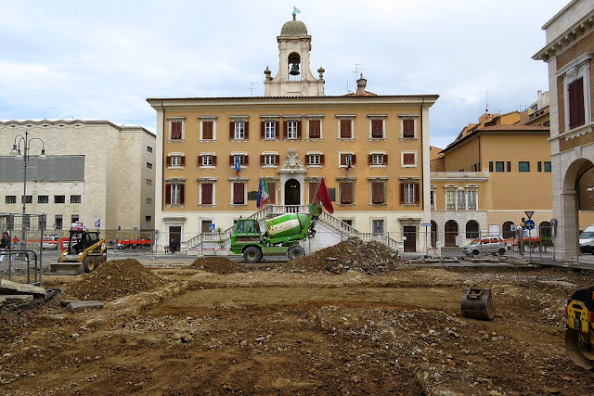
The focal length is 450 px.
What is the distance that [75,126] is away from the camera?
167ft

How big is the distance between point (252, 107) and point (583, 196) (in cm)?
2484

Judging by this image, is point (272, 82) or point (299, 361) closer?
point (299, 361)

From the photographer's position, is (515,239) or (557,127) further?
(515,239)

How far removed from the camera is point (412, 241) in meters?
37.3

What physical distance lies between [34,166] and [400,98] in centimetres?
4046

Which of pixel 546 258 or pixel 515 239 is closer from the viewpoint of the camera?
pixel 546 258

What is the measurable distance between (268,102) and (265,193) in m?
8.24

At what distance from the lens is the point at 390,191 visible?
123 feet

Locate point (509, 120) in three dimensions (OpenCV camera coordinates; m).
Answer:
(26.76, -9.84, 57.03)

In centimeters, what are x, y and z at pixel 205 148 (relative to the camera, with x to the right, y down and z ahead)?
(-776, -418, 3838)

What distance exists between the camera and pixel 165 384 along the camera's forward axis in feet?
20.1

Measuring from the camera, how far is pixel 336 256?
23531mm

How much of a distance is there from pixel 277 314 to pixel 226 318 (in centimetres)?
123

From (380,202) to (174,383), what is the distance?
32511 millimetres

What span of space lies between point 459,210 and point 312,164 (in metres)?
15.8

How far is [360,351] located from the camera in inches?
297

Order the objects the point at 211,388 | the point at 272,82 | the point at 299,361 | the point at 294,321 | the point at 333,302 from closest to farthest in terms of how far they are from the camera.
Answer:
the point at 211,388
the point at 299,361
the point at 294,321
the point at 333,302
the point at 272,82

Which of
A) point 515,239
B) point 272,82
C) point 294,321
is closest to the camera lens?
point 294,321

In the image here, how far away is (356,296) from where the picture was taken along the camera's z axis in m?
14.9

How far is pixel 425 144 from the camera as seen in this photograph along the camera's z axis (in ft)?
124

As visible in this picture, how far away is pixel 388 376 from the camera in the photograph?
20.7ft

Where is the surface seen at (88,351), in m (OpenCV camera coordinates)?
(-3.57, 2.64, 7.74)
